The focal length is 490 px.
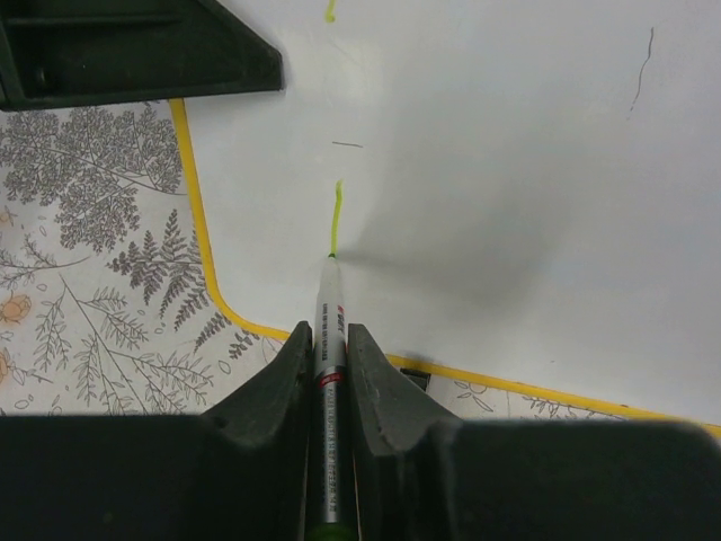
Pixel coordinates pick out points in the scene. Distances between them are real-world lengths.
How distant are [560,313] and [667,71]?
92 mm

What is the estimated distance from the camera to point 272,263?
217 mm

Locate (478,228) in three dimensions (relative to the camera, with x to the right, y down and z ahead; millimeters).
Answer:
(43, -15, 182)

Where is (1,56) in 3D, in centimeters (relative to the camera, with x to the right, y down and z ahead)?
(-10.4, -6.2, 13.5)

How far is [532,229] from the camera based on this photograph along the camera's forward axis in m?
0.18

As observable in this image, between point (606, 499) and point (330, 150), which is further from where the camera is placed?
point (330, 150)

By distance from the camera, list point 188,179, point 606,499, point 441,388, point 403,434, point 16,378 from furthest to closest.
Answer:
1. point 16,378
2. point 441,388
3. point 188,179
4. point 403,434
5. point 606,499

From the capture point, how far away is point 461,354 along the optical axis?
0.22 m

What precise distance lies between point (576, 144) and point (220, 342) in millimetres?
200

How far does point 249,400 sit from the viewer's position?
0.09 m

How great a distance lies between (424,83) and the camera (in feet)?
0.52

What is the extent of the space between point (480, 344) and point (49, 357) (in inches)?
9.55

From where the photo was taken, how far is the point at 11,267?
29.5 centimetres

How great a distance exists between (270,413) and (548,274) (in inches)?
5.45

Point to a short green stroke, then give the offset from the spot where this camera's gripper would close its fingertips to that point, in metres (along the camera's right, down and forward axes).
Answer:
[337, 214], offset (-0.001, -0.042, 0.045)

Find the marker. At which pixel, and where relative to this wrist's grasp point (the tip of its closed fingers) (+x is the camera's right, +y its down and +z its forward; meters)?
[331, 310], offset (-0.001, -0.007, 0.009)

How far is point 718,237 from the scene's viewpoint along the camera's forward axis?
16.4 centimetres

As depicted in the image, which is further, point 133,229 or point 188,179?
point 133,229

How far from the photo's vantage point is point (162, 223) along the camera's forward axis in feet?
0.97
